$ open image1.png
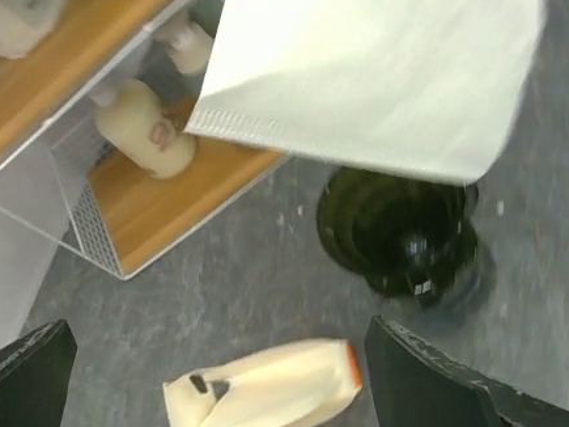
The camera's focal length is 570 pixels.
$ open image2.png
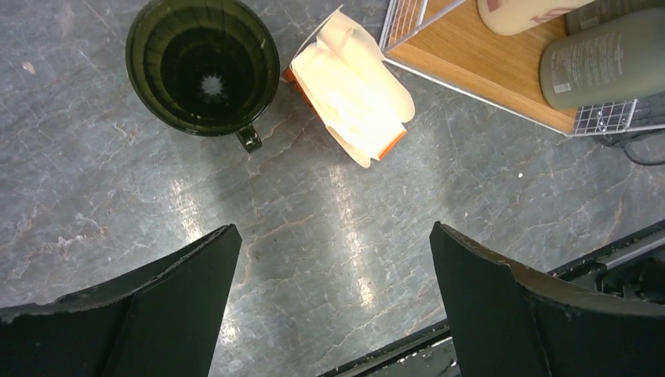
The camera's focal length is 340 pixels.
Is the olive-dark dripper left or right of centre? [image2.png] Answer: left
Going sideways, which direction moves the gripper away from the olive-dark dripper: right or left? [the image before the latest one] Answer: left
